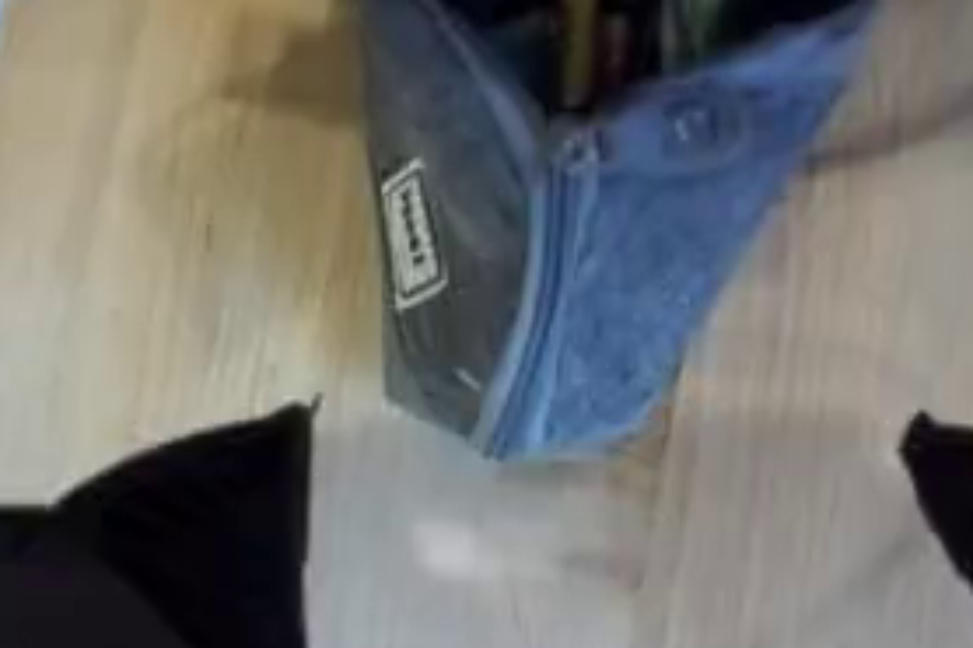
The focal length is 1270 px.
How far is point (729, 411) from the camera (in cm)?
35.9
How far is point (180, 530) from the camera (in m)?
0.148
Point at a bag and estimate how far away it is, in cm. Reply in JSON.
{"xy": [572, 222], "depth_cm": 28.7}
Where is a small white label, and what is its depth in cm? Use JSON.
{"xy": [414, 253], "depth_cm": 33.5}
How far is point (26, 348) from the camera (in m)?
0.409
